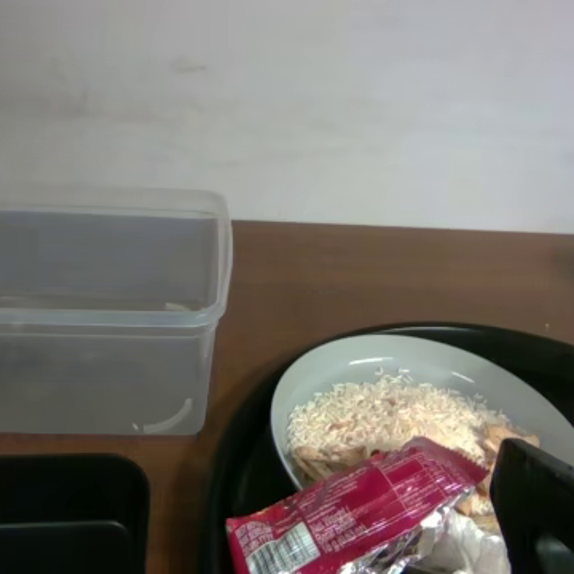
What is the red wrapper at pixel [343, 526]'s position relative to the fingertips, in the tool frame? Give it in centimetres. Format: JSON Count right and up and forward as positive.
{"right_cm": 4.5, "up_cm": -13.1, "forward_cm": 9.4}
